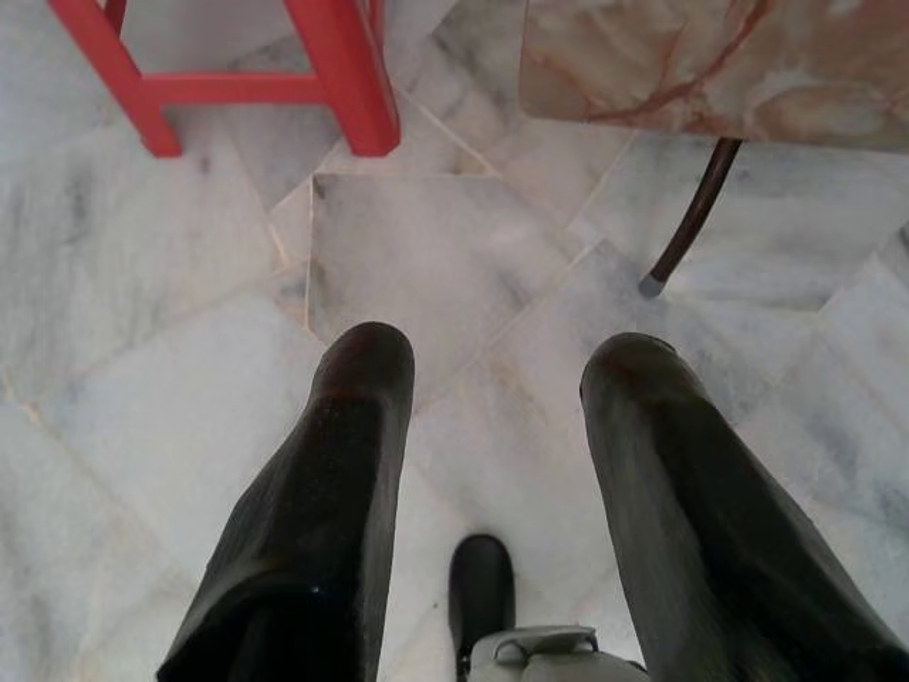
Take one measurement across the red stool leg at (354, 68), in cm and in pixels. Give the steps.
Actual span ≈ 7.2 cm
Edge pixels: (322, 82), (380, 58)
Apparent span = √((380 − 322)² + (82 − 58)²) = 63 px
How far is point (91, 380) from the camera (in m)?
0.694
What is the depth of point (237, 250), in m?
0.730
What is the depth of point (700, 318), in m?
0.698
